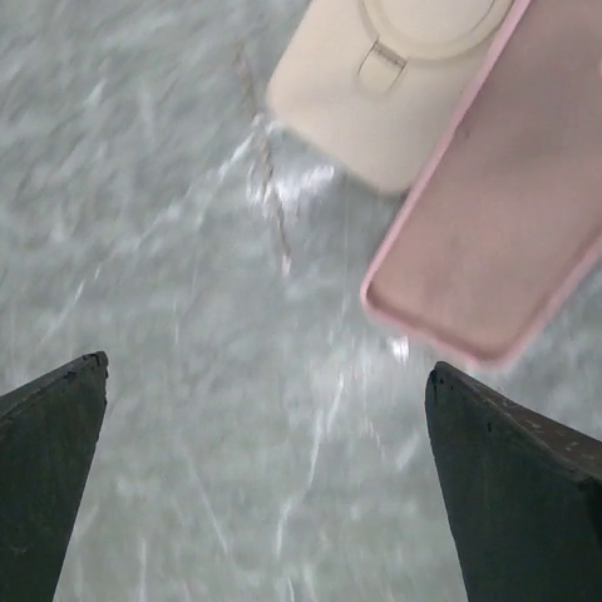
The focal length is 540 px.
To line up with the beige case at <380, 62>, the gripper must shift right.
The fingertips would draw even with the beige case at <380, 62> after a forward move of 13.1 centimeters.
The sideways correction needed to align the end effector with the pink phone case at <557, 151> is 11.1 centimeters right.
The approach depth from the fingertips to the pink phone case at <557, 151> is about 10.1 centimeters.
